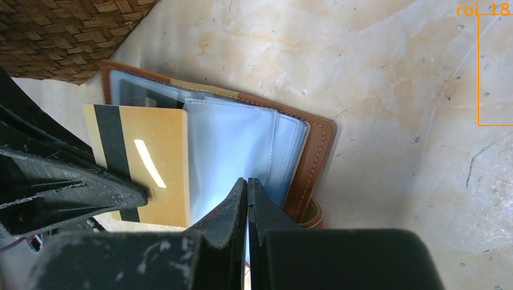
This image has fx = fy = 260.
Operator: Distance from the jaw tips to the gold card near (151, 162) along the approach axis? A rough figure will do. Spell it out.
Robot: eleven millimetres
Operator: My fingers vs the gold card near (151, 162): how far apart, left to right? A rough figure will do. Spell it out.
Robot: fifty-seven millimetres left
